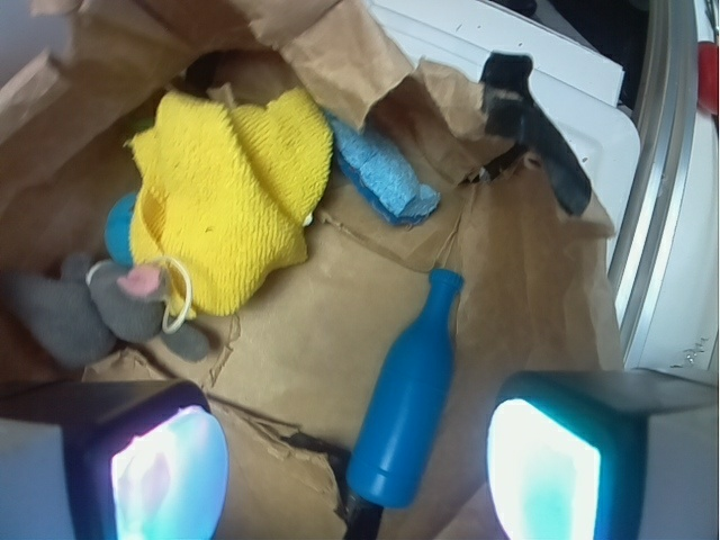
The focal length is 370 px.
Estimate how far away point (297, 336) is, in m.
0.190
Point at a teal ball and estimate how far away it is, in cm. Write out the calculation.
Pixel: (120, 225)
Opposite edges: (117, 263), (121, 198)
Size in pixels = √((121 - 117)² + (263 - 198)²) = 65 px
Real size ≈ 2.9 cm
Distance = focal length × real size / size in pixels = 370 × 2.9 / 65 = 16.5 cm
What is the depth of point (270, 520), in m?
0.181
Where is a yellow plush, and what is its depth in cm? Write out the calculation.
Pixel: (225, 191)
Opposite edges: (229, 106), (234, 312)
Size in pixels = √((234 - 229)² + (312 - 106)²) = 206 px
Real size ≈ 8.5 cm
Distance = focal length × real size / size in pixels = 370 × 8.5 / 206 = 15.3 cm
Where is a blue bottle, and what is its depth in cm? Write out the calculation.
Pixel: (407, 399)
Opposite edges: (374, 502), (451, 271)
Size in pixels = √((451 - 374)² + (502 - 271)²) = 243 px
Real size ≈ 10.9 cm
Distance = focal length × real size / size in pixels = 370 × 10.9 / 243 = 16.6 cm
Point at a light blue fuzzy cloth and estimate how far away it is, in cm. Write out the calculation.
Pixel: (383, 174)
Opposite edges: (326, 112), (423, 220)
Size in pixels = √((423 - 326)² + (220 - 112)²) = 145 px
Real size ≈ 7.0 cm
Distance = focal length × real size / size in pixels = 370 × 7.0 / 145 = 17.9 cm
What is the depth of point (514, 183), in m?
0.146
